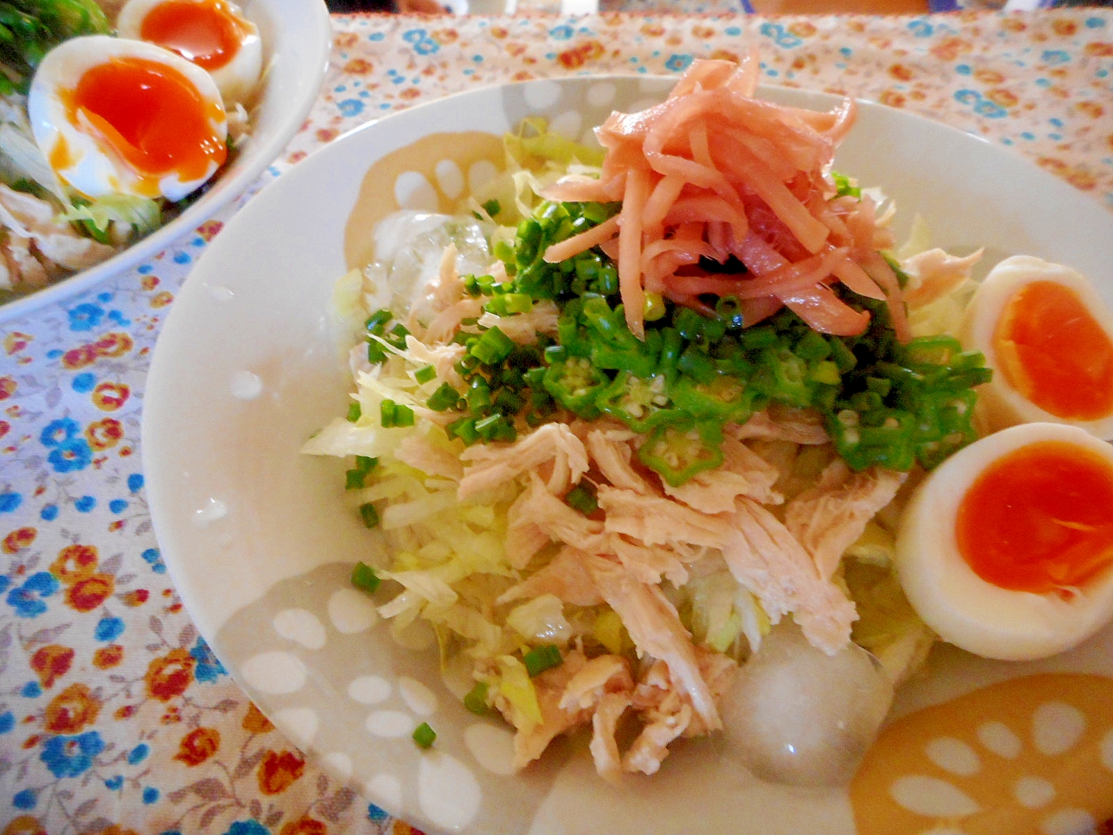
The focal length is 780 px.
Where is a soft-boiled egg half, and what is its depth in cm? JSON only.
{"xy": [127, 120], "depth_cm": 19.5}
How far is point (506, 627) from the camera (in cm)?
16.0
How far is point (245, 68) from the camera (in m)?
0.218
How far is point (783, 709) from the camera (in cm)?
14.7
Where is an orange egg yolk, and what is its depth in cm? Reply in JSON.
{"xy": [150, 118], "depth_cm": 19.6}
